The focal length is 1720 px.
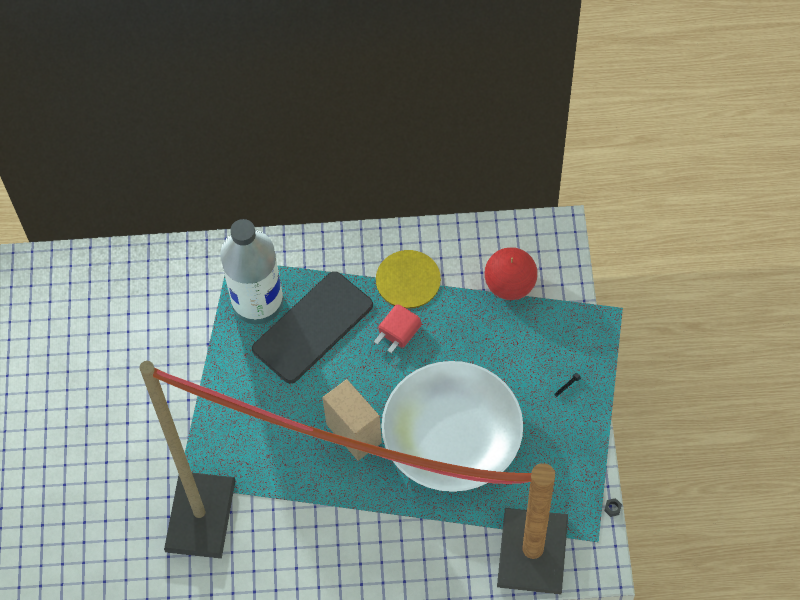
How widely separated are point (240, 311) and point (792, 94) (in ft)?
4.625

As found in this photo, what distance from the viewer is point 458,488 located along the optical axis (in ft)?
6.945

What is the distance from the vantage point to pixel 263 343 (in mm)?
2241

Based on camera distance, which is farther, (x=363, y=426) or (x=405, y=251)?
(x=405, y=251)

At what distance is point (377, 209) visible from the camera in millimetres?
2744

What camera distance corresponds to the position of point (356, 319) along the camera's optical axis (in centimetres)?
225.4

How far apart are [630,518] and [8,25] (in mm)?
1287

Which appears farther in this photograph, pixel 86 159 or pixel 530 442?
pixel 86 159

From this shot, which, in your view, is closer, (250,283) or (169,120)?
(250,283)

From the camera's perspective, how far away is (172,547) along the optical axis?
6.916 feet

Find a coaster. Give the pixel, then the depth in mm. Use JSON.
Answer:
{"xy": [408, 279], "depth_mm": 2284}

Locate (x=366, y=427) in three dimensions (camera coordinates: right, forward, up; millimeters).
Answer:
(-41, 2103, -156)

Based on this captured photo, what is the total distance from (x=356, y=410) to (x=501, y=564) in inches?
10.14

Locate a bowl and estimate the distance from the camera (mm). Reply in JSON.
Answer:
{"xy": [453, 422], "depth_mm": 2188}

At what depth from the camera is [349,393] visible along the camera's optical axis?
6.948ft

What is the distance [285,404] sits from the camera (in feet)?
7.248

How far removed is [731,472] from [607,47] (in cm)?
88.2

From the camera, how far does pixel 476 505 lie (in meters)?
2.140

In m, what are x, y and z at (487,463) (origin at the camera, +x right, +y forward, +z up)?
(0.110, 2.154, -0.205)
